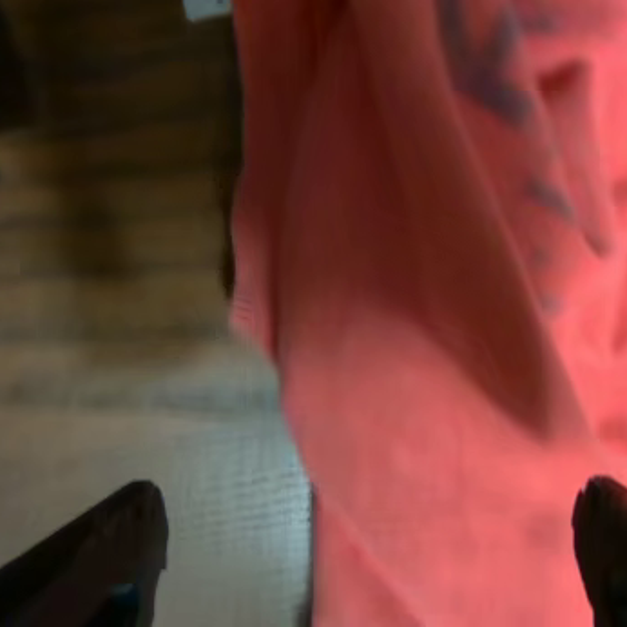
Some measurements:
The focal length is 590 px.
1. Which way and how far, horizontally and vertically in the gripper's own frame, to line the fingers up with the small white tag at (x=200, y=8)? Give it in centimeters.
It's 3.4 cm left and 7.3 cm up.
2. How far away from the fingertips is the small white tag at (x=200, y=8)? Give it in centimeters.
That's about 10.2 cm.
